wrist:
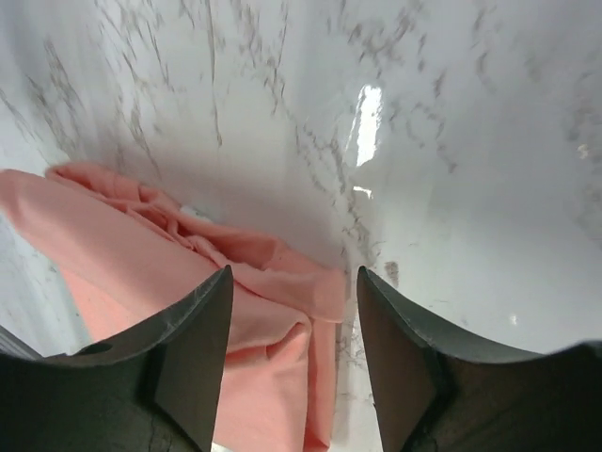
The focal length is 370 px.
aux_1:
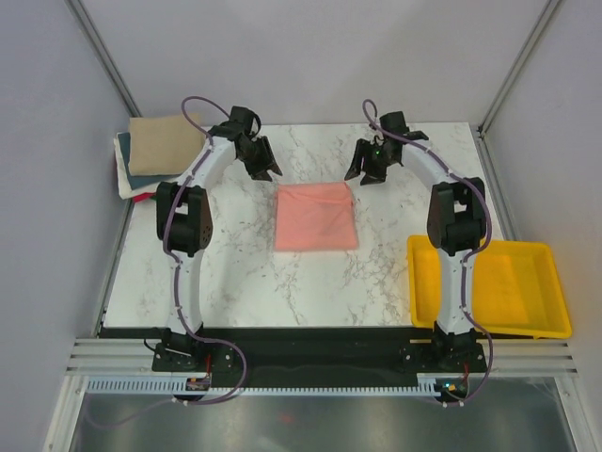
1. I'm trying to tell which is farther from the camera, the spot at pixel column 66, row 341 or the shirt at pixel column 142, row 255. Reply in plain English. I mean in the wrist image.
Between the spot at pixel column 66, row 341 and the shirt at pixel column 142, row 255, the one lying at greater depth is the spot at pixel column 66, row 341.
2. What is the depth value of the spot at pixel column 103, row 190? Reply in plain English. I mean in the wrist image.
In camera coordinates, the spot at pixel column 103, row 190 has a depth of 0.260 m.
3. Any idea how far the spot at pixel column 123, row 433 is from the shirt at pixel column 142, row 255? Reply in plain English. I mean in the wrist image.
The direct distance between the spot at pixel column 123, row 433 and the shirt at pixel column 142, row 255 works out to 0.154 m.
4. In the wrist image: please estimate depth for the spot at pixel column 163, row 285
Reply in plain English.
Seen from the camera, the spot at pixel column 163, row 285 lies at a depth of 0.194 m.
